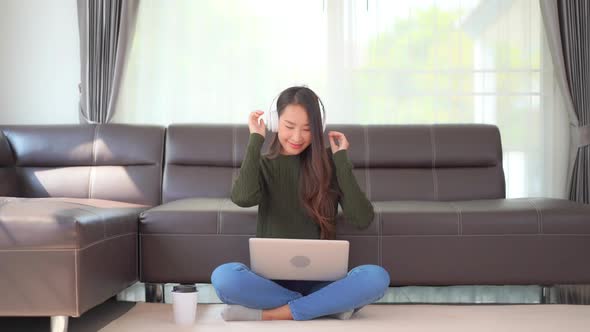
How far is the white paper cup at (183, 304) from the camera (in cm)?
281.1
